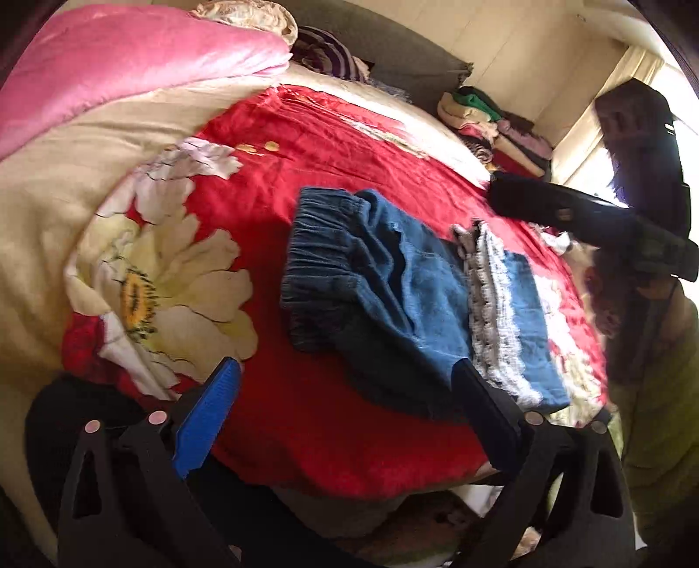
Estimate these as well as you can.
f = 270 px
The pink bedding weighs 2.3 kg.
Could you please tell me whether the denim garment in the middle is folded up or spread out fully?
The denim garment is folded up.

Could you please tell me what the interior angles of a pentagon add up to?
540 degrees

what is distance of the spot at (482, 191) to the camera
21.9 inches

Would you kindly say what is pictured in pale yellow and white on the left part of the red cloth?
A large flower

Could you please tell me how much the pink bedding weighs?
The pink bedding weighs 2.3 kg.

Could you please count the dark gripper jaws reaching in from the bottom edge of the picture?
There are two gripper jaws at the bottom edge.

